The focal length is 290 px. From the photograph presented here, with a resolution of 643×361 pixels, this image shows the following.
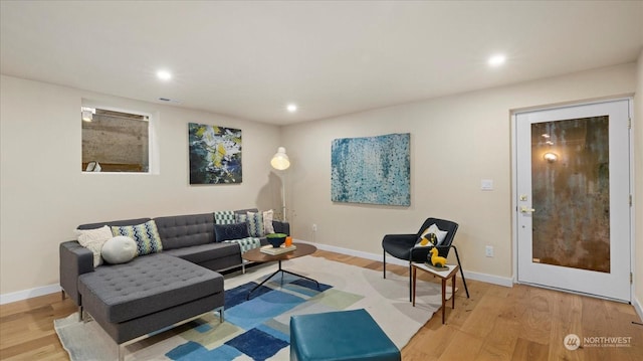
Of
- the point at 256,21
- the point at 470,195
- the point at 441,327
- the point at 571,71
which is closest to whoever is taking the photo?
the point at 256,21

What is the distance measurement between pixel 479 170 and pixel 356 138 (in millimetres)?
1929

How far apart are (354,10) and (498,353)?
2.66 m

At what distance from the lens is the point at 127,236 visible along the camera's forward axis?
329 cm

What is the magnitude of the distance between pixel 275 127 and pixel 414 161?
295 cm

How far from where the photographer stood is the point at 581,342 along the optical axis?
91.1 inches

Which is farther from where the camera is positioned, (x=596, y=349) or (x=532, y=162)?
(x=532, y=162)

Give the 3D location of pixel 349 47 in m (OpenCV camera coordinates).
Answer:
(0.24, -1.14, 2.51)

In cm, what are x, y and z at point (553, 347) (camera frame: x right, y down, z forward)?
(178, 128, 225)

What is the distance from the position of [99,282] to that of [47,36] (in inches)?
78.7

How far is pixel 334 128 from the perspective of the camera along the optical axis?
5.21 metres

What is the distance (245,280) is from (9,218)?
8.45 feet

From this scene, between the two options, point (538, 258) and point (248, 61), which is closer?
point (248, 61)

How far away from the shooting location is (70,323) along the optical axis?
2639 mm

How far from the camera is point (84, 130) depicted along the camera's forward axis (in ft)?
12.1

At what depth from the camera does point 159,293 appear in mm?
2258

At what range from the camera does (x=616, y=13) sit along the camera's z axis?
78.9 inches

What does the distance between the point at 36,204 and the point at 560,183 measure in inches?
231

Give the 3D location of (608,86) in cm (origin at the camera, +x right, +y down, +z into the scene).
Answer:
(289, -94, 296)

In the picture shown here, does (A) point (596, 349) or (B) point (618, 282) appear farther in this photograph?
(B) point (618, 282)

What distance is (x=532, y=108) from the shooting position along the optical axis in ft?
11.2

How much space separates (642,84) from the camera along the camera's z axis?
2578 millimetres

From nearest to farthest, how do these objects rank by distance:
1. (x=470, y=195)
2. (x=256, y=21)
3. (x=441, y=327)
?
(x=256, y=21) < (x=441, y=327) < (x=470, y=195)
